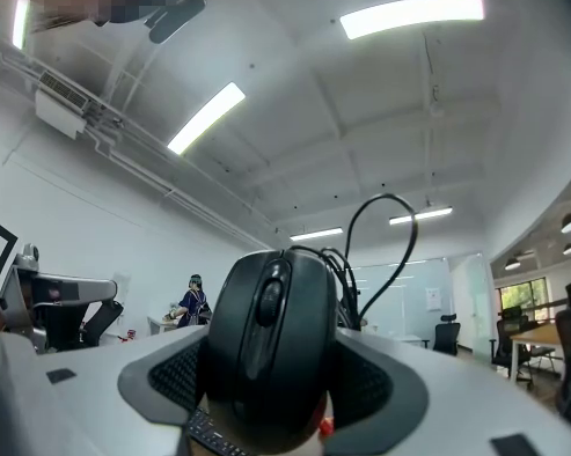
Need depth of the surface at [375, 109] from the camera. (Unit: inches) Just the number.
86.6
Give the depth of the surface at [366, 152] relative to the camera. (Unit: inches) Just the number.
112.6
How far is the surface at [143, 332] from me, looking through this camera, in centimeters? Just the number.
189.1
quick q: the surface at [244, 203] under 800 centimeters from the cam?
Yes
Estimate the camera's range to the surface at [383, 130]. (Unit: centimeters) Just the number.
232.6
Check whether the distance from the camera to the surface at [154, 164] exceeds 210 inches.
No
